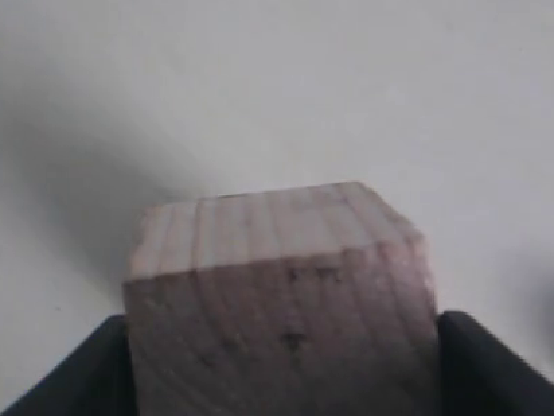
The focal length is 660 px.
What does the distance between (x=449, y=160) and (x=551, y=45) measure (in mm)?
93

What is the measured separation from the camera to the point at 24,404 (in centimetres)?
9.0

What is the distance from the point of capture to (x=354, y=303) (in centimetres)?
10.3

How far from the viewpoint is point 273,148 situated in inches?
15.80

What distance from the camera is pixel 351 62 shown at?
1.325 ft

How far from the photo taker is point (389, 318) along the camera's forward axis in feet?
0.34

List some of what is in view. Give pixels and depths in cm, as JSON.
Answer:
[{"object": "cube", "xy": [288, 352], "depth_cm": 10.3}]

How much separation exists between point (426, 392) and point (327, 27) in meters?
0.33

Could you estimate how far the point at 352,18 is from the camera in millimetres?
408

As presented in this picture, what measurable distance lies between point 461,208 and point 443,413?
0.29 metres

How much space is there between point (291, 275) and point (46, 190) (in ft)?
1.14

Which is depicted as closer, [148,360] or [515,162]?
[148,360]

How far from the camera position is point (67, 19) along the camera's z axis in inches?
16.86

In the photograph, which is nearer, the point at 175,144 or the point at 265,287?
the point at 265,287

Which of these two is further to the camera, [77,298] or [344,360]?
[77,298]

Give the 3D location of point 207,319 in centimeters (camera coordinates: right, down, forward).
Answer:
(-1.1, 1.7, 10.2)

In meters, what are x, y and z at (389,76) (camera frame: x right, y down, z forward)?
(0.068, -0.080, 0.400)

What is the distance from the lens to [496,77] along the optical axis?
15.47 inches
